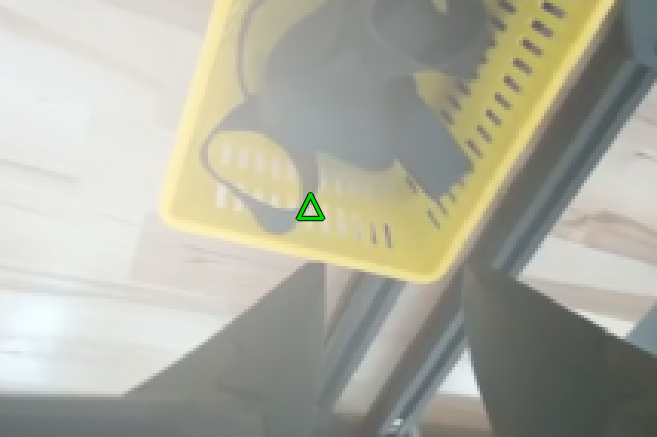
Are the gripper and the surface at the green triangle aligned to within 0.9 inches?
no
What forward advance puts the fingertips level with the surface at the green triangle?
4.4 inches
